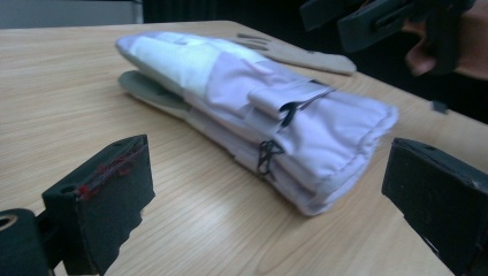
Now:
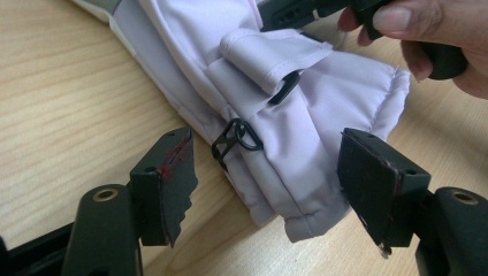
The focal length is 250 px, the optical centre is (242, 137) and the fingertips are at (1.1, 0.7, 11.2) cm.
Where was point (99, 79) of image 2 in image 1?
[185, 157]
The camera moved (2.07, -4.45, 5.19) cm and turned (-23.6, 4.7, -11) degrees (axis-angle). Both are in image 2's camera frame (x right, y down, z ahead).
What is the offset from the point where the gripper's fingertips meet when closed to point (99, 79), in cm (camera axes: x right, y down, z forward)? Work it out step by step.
In image 1: (185, 157)
Lens distortion: small
With the camera's turn undone = (185, 157) rotated by (23.6, -4.7, 11) degrees = (166, 36)
Parallax in x = 166 - 99 = 67 px
Pixels from centre = 166 - 242 = -76 px
Depth = (focal length * move right - pixels from centre * move ahead) / parallax = (250 * 2.07 - (-76) * 5.19) / 67 = (517.5 - (-394.44)) / 67 = 911.94 / 67 = 13.6 cm
Right of the camera = (x - centre x) * depth / focal length = (99 - 242) * 13.6 / 250 = -7.8 cm
Down from the camera = (y - centre y) * depth / focal length = (79 - 137) * 13.6 / 250 = -3.2 cm
From the fingertips = (right, down, depth) - fingertips = (-7.8, -3.2, 13.6) - (1.1, 0.7, 11.2) = (-8.9, -3.9, 2.4) cm
Between the fingers? no
